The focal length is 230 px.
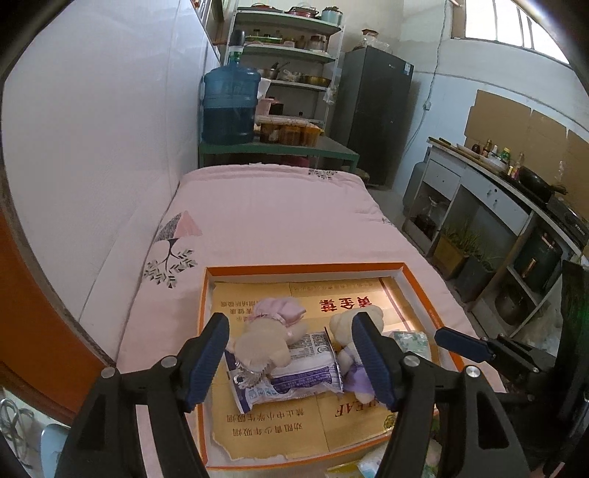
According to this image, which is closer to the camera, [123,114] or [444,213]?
[123,114]

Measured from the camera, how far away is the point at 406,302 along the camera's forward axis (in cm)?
30.9

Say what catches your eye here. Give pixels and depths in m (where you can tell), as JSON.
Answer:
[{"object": "green-white tissue pack", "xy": [412, 338], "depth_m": 0.225}, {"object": "purple-white tissue pack", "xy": [294, 371], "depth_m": 0.194}, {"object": "pink quilt", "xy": [272, 214], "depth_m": 0.451}, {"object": "purple dress", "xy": [352, 352]}, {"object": "pink dress", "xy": [279, 309], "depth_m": 0.223}, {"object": "orange-rimmed shallow box", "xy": [209, 313]}]

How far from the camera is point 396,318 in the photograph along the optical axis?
281mm

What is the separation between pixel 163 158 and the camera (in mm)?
425

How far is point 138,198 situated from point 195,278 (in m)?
0.18

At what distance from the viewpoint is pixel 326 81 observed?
1591 mm

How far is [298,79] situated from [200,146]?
1405 millimetres

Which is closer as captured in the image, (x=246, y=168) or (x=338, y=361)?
(x=338, y=361)

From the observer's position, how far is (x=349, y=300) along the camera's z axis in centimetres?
29.9

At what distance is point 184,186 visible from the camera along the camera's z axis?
528 mm

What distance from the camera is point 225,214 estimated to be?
434mm

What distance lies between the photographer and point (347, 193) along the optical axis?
0.59 metres

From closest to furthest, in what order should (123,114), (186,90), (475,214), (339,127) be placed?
1. (123,114)
2. (186,90)
3. (475,214)
4. (339,127)

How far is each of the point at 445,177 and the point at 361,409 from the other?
1.46 meters

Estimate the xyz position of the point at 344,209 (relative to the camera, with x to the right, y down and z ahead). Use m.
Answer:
(0.123, -0.111, 0.518)

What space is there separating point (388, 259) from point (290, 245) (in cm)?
18.6

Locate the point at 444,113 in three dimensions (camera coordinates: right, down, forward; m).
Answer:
(1.398, -1.316, 1.393)
